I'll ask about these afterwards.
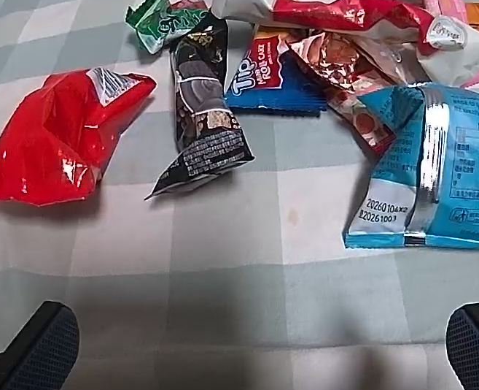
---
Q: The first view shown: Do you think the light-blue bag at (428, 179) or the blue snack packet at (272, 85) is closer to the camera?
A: light-blue bag
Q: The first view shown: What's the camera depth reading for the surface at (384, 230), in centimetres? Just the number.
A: 20.3
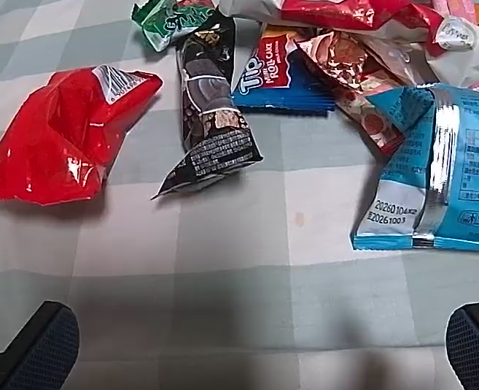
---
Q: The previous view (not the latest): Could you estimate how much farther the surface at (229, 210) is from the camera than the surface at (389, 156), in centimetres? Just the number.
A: 3.1
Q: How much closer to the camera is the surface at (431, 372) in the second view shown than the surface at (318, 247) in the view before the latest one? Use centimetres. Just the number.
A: 4.7
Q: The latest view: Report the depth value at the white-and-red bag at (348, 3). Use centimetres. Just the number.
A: 22.7
